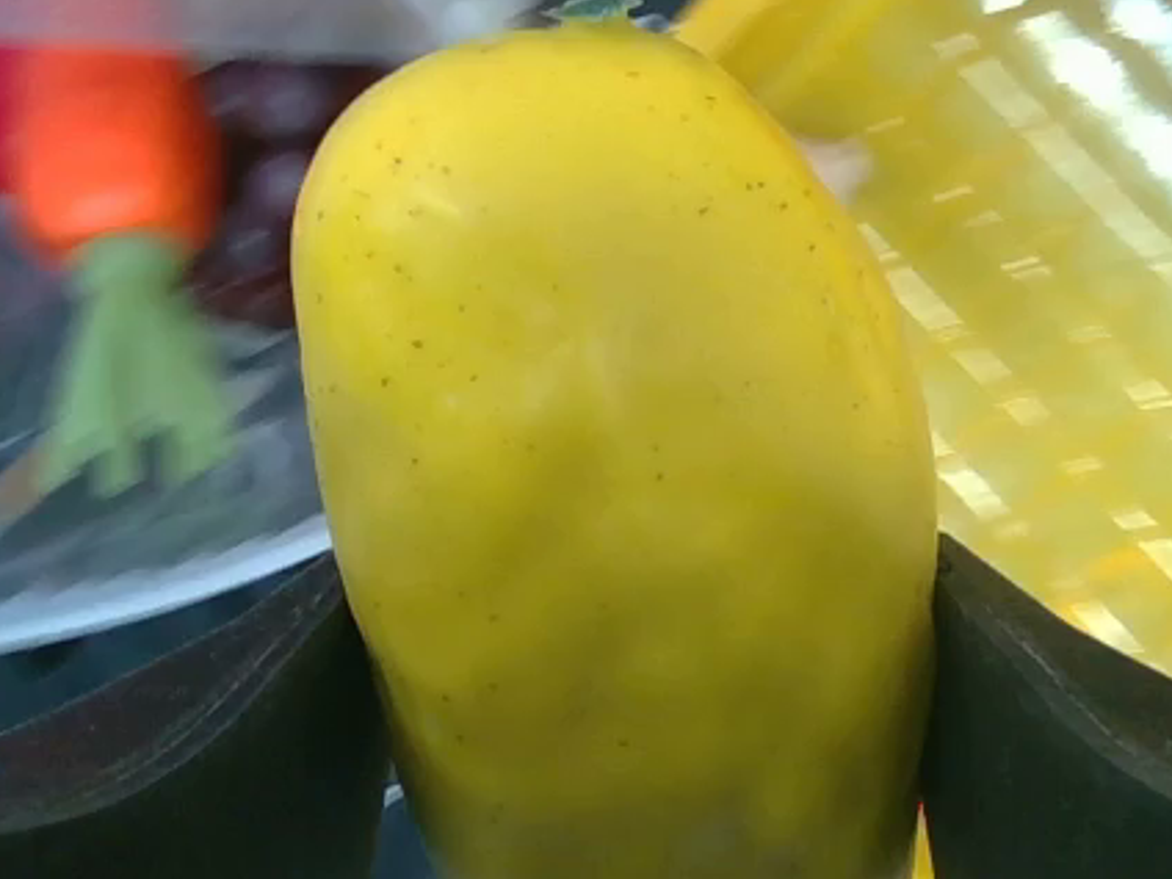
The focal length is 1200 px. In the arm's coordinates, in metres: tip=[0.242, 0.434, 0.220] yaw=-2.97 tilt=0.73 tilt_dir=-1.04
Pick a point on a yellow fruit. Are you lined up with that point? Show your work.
Yellow fruit: at (620, 410)
Going straight down, the gripper lands at: (607, 535)
Offset right in the image ≈ 0.018 m
Offset up in the image ≈ 0.026 m
Image right, in the arm's axes = (cos(yaw), sin(yaw)) = (cos(-2.97), sin(-2.97)) = (-0.985, -0.171)
Image up, in the arm's axes = (-sin(yaw), cos(yaw)) = (0.171, -0.985)
Move = offset right · image right + offset up · image up = 0.018 · (-0.985, -0.171) + 0.026 · (0.171, -0.985) = (-0.013, -0.029) m
Target = tip + move = (0.242, 0.434) + (-0.013, -0.029) = (0.229, 0.405) m
Distance to move = √((-0.013)² + (-0.029)²) = 0.032 m
Lined up (within 0.02 m)? 0.032 ≥ 0.02, so no
